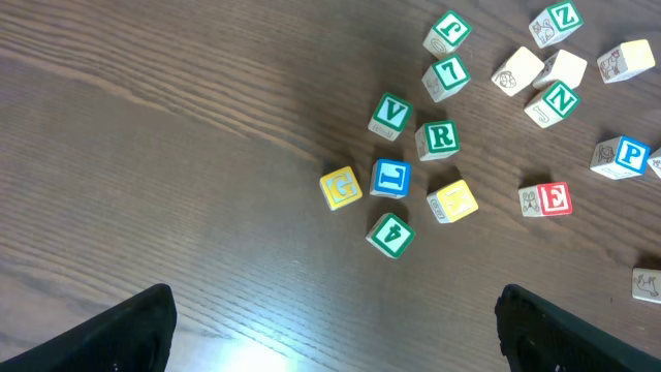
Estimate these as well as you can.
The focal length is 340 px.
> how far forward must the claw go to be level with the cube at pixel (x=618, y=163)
8.8 inches more.
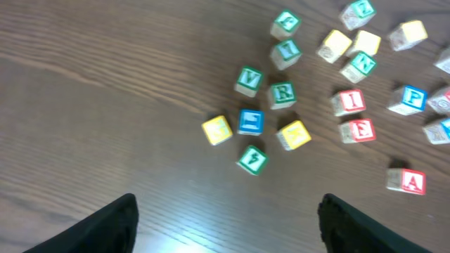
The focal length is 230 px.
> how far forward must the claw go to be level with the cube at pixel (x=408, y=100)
9.1 inches more.
